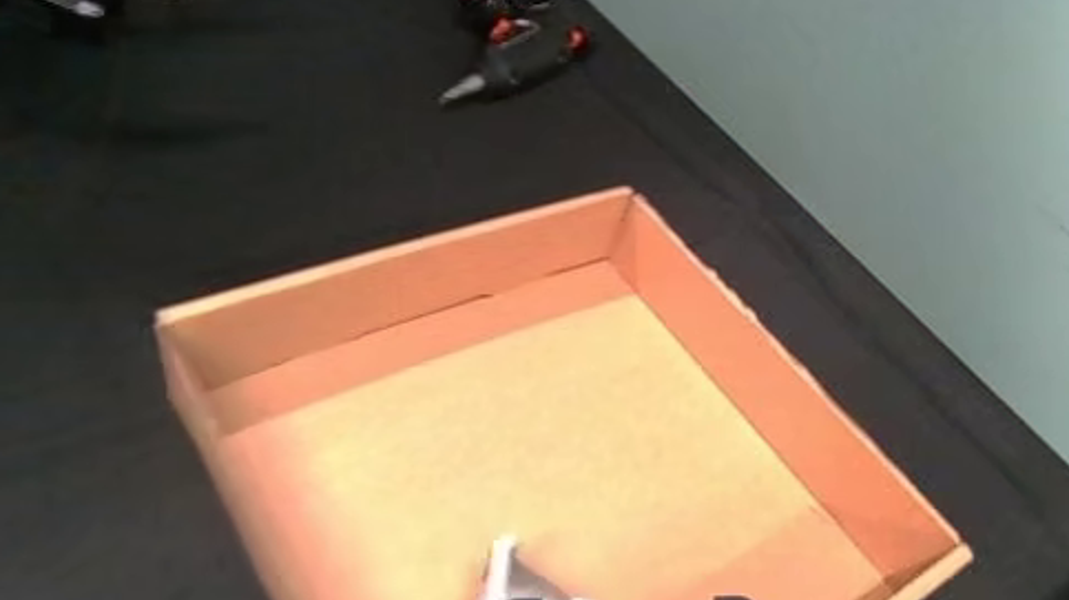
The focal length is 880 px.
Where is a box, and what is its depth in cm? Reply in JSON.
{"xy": [543, 377], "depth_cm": 35.3}
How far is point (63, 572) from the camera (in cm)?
25.5
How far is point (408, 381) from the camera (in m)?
0.334
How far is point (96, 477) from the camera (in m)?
0.278
